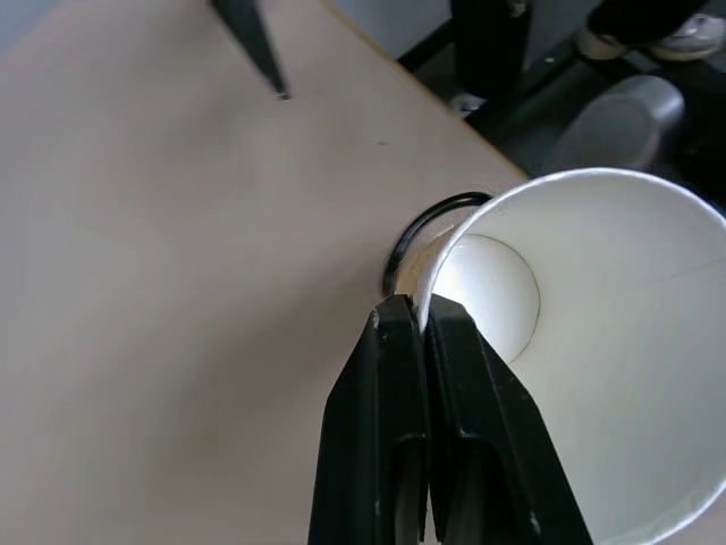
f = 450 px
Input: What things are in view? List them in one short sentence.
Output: In view are a cup, black gripper fingers, a black ring-shaped edge, a pale tabletop, a dark pointed object, a grey rounded object and someone's shoes.
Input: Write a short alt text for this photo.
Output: A black gripper holds the rim of a white-lined cup over a pale tabletop.
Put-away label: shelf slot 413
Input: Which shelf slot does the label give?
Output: Shelf slot 413
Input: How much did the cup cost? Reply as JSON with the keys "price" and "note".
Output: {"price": null, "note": "The photo does not show what the cup cost, so I can't tell."}
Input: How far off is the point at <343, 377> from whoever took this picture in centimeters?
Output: The point at <343, 377> lies at roughly 7 cm from the camera.
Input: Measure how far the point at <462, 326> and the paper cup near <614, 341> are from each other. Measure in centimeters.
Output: The distance from the point at <462, 326> to the paper cup near <614, 341> is 8 cm.
